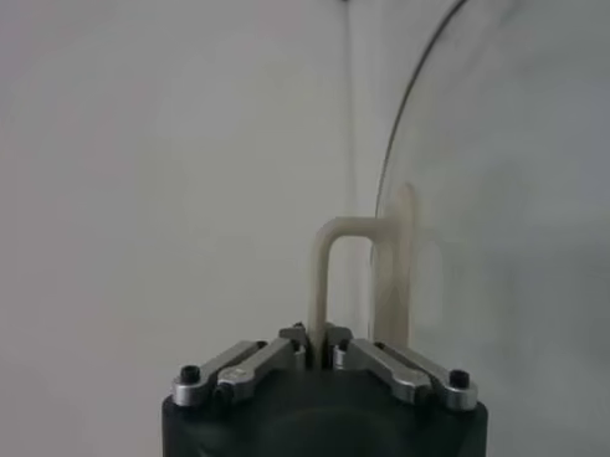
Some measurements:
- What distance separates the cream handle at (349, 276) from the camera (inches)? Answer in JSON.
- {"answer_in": 21.4}
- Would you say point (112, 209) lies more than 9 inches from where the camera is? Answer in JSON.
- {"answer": true}
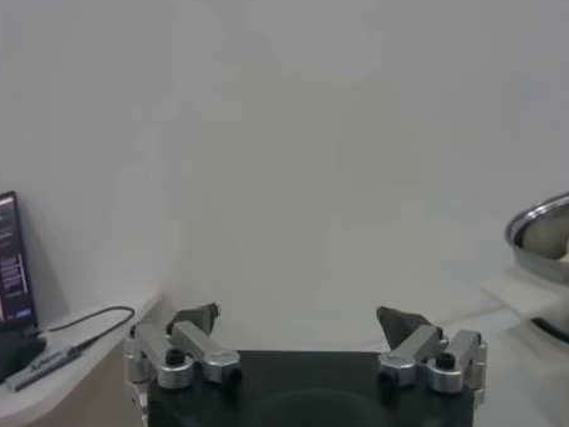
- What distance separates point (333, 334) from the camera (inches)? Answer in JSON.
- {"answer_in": 28.9}
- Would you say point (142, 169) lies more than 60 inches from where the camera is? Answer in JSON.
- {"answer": false}
